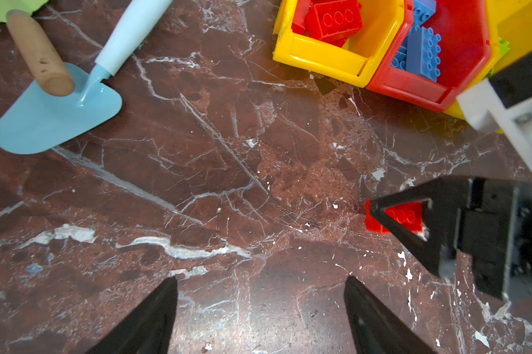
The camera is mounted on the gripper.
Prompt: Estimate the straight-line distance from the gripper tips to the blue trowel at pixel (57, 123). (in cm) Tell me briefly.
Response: About 21.2 cm straight-line.

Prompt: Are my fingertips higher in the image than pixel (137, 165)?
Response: No.

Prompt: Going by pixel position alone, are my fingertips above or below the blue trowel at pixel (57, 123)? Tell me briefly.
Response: In the camera image, the fingertips are below the blue trowel at pixel (57, 123).

